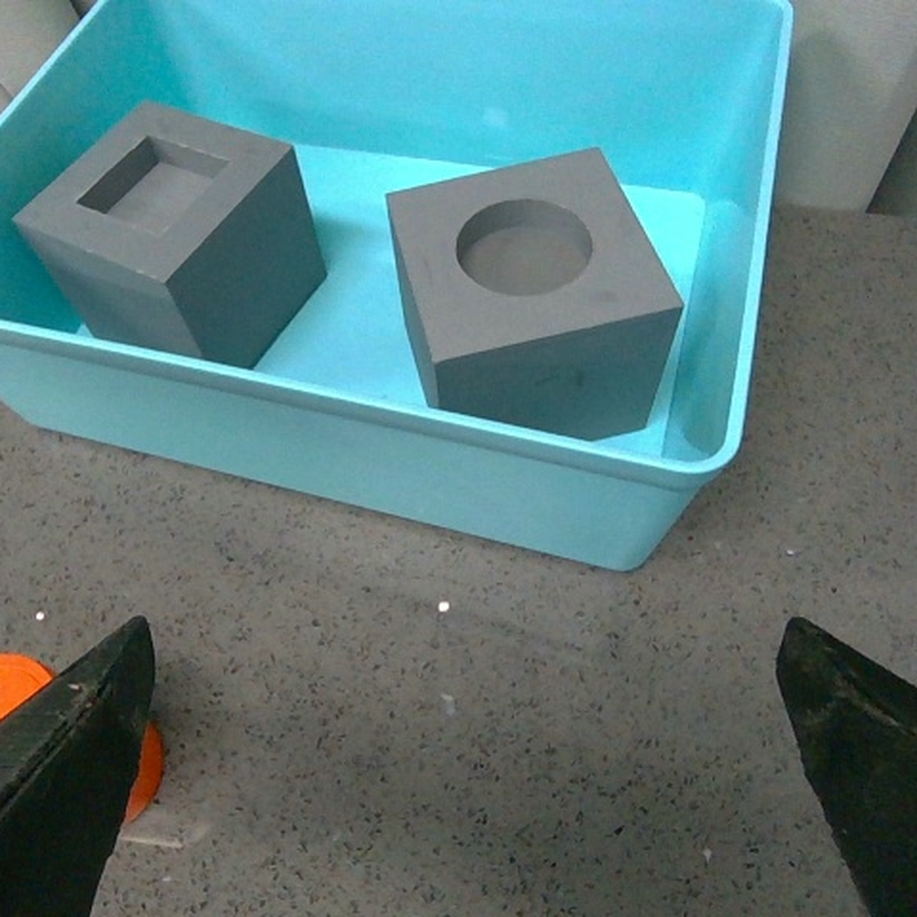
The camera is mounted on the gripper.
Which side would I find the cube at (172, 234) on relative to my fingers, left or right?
Left
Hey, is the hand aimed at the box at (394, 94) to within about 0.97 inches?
Nope
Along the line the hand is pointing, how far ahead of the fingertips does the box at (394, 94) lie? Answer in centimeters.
Around 37.6 centimeters
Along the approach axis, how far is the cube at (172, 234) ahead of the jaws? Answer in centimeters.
Around 23.9 centimeters
